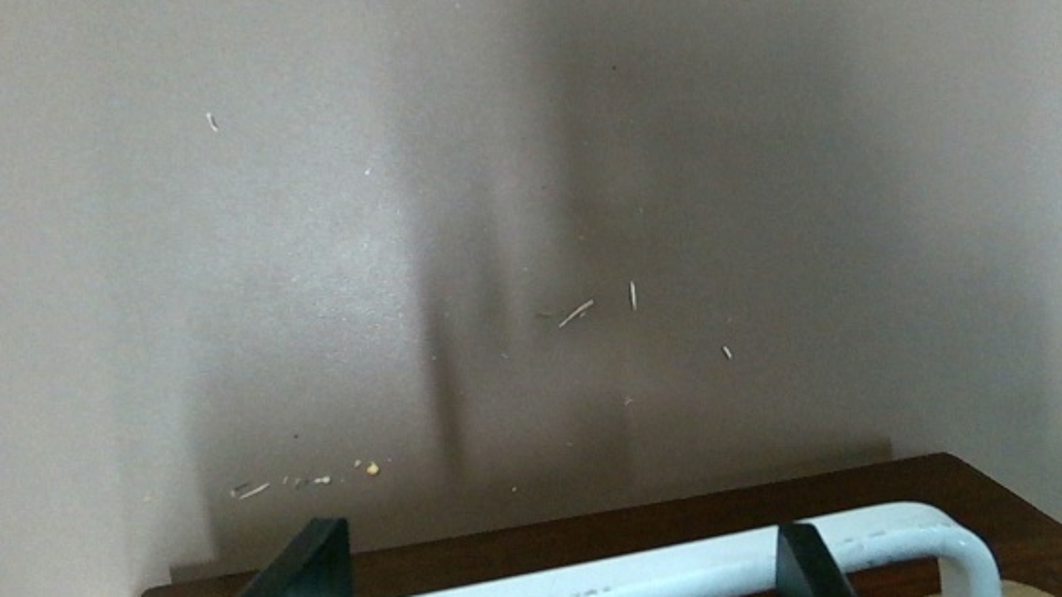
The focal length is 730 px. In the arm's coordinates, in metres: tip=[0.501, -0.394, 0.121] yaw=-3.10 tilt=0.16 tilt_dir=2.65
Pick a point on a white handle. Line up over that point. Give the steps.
White handle: pixel (661, 590)
Going straight down, the gripper lands at: (536, 366)
Gap right in the picture ≈ 0.021 m
Gap up in the picture ≈ -0.008 m
Picture right, in the arm's axes = (cos(yaw), sin(yaw)) = (cos(-3.10), sin(-3.10)) = (-0.999, -0.042)
Picture up, in the arm's axes = (-sin(yaw), cos(yaw)) = (0.042, -0.999)
Move = gap right * picture right + gap up * picture up = 0.021 * (-0.999, -0.042) + (-0.008) * (0.042, -0.999) = (-0.021, 0.007) m
New position = tip + move = (0.501, -0.394) + (-0.021, 0.007) = (0.480, -0.387) m
Distance to move = sqrt((-0.021)^2 + 0.007^2) = 0.022 m
Lined up before the move (within 0.02 m)? 0.022 >= 0.02, so no
